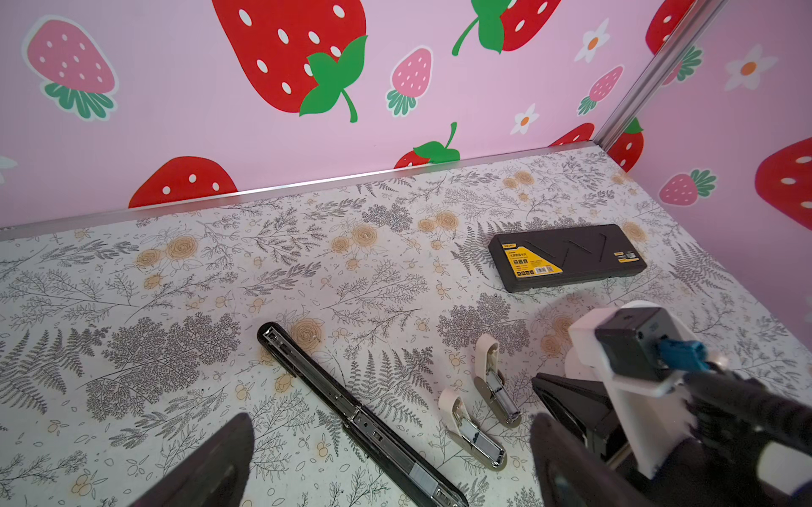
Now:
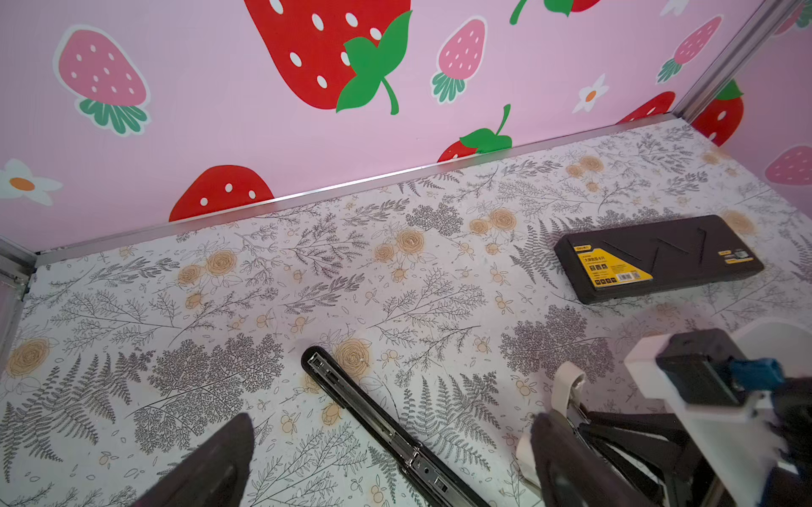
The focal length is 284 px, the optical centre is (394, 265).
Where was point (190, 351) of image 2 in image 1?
[147, 328]
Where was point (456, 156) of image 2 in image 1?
[410, 164]
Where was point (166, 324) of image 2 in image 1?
[123, 303]
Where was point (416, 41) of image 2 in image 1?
[372, 61]
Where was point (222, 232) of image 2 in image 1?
[184, 219]
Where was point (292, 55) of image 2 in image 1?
[259, 62]
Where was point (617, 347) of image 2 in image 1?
[533, 327]
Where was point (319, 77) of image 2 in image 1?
[283, 84]
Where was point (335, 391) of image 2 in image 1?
[288, 360]
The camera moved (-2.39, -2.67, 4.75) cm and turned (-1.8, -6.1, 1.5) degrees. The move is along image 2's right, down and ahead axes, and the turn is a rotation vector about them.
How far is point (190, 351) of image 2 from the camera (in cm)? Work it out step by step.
Same point in image 1: (147, 328)
Lens distortion: small
With the camera's turn undone = (147, 328) rotated by (1.8, 6.1, -1.5) degrees = (199, 320)
Parallax in y = 320 - 351 = -31 px
Pixels from centre = 320 - 265 = 55 px
Depth = (focal length * move down - pixels from centre * move ahead) / parallax = (284 * (-2.67) - 55 * 4.75) / (-31) = (-758.28 - 261.25) / (-31) = -1019.53 / (-31) = 32.9 cm
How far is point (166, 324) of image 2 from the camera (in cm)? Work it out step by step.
Same point in image 1: (123, 303)
Lens distortion: small
With the camera's turn undone = (123, 303) rotated by (1.8, 6.1, -1.5) degrees = (177, 297)
Parallax in y = 297 - 324 = -27 px
Pixels from centre = 297 - 265 = 32 px
Depth = (focal length * move down - pixels from centre * move ahead) / parallax = (284 * (-2.67) - 32 * 4.75) / (-27) = (-758.28 - 152) / (-27) = -910.28 / (-27) = 33.7 cm
